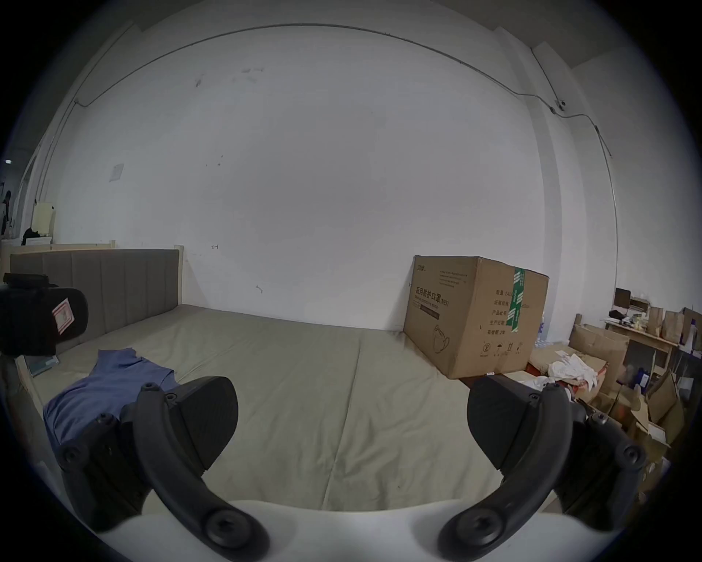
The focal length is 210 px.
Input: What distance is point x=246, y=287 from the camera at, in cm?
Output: Approximately 116.2 cm.
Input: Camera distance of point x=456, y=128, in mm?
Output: Approximately 1169 mm.
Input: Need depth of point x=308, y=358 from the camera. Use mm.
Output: Approximately 770 mm.
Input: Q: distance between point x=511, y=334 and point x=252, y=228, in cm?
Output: Approximately 147.5 cm.
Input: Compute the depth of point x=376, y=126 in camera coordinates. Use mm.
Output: Approximately 1128 mm.
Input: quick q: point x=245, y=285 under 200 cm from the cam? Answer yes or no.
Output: Yes.
